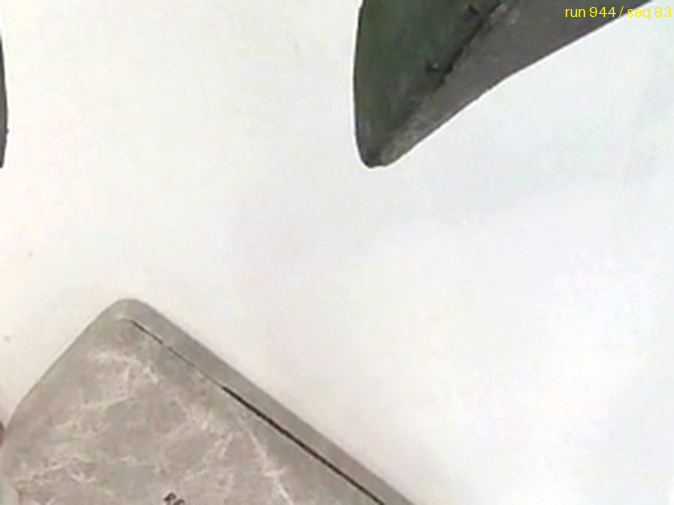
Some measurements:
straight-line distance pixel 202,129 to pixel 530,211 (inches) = 3.9
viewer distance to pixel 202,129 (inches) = 11.6
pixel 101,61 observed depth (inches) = 11.2
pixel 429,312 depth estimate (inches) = 12.8
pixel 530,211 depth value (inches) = 12.2
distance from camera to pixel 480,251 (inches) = 12.4
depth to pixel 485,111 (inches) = 11.6
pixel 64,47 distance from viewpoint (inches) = 11.1
